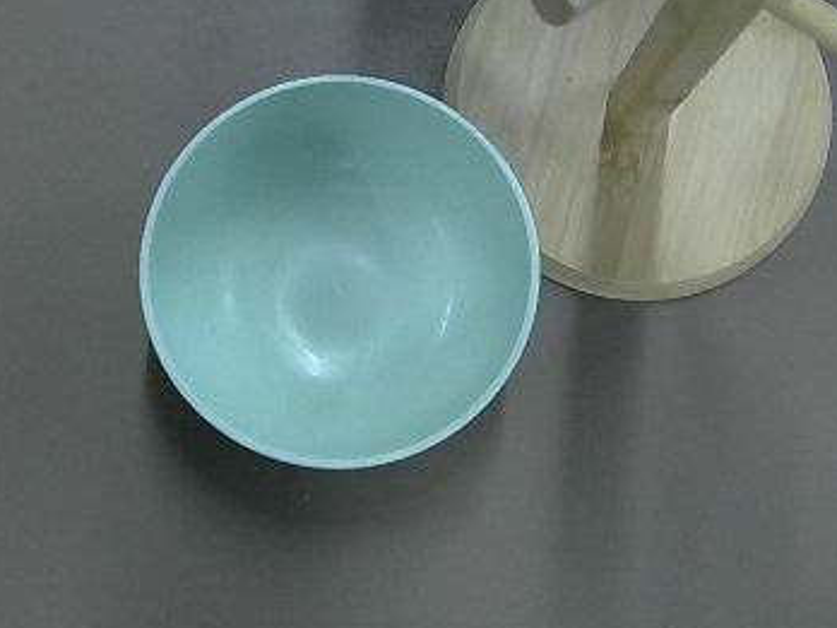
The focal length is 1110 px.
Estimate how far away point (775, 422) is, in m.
0.42
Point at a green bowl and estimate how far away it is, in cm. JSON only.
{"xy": [340, 258], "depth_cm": 42.2}
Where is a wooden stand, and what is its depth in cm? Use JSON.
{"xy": [672, 164], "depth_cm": 42.8}
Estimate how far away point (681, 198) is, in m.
0.43
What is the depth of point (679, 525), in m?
0.41
